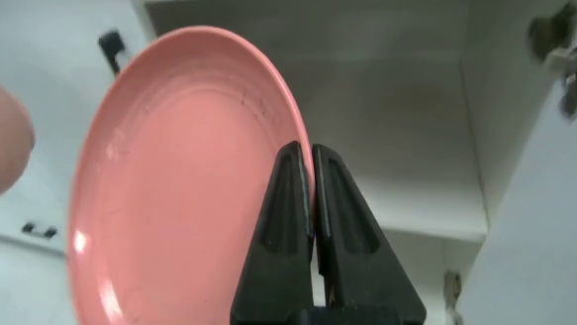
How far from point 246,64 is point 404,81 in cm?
66.6

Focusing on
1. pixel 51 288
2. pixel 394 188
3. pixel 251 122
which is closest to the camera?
pixel 251 122

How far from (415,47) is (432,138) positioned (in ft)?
0.991

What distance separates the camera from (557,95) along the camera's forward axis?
233 millimetres

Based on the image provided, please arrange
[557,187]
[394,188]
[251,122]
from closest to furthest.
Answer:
[251,122]
[557,187]
[394,188]

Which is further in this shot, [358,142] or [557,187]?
[358,142]

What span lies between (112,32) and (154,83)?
0.178 metres

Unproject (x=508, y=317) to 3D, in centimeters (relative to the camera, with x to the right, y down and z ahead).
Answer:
(22.6, 16.0, 33.3)

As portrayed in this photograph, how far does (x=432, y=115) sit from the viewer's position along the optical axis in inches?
24.83

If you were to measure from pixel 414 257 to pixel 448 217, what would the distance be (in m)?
0.299

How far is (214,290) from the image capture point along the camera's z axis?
0.508 feet

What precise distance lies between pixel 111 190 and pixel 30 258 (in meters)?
1.199

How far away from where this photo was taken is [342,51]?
81.7 centimetres

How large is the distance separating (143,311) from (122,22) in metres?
0.259

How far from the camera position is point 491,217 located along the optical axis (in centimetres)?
40.1

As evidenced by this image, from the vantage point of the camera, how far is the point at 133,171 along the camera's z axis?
19.5 centimetres

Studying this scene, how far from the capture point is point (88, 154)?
194 millimetres

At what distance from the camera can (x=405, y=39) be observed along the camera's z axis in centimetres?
76.2

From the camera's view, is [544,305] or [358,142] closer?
[544,305]

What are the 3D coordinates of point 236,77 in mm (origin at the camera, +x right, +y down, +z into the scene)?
(-26, -41, 155)

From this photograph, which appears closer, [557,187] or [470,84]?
[557,187]

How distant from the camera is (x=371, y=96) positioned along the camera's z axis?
2.327ft

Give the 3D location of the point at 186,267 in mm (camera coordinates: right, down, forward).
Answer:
(-54, 55, 167)
